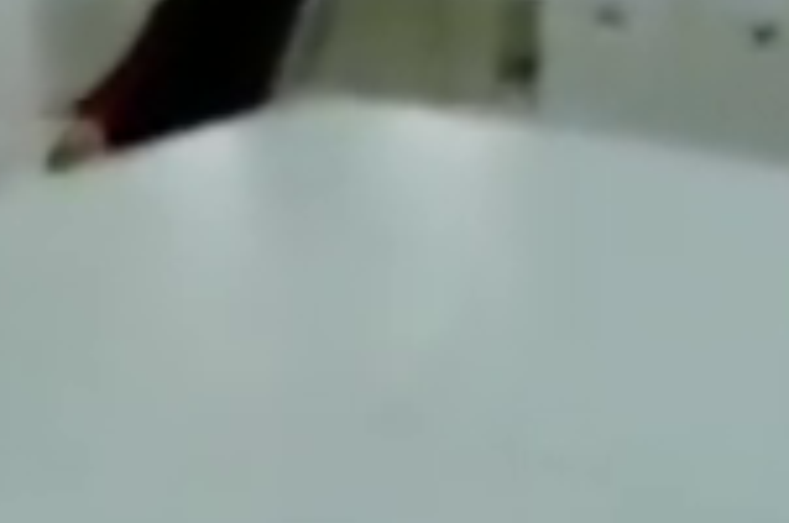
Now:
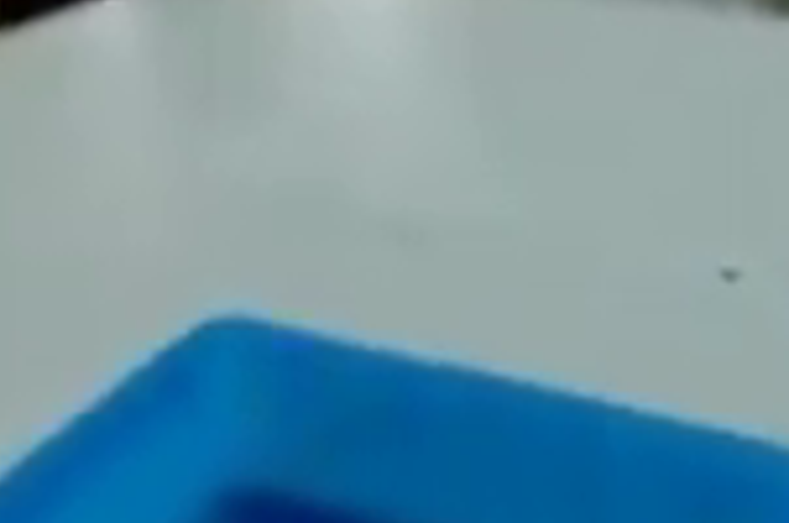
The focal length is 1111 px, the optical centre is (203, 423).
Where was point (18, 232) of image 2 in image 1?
[113, 408]
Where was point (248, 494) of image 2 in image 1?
out of view
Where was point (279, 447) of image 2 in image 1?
out of view
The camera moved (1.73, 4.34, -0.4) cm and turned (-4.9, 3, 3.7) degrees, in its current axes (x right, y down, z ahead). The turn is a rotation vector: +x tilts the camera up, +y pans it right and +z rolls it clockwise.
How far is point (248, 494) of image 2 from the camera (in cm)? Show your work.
Match in image 1: out of view, so can't triangulate
Depth ≈ 31.5 cm
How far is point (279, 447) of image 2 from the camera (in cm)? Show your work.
Match in image 1: out of view, so can't triangulate
Depth ≈ 30.6 cm
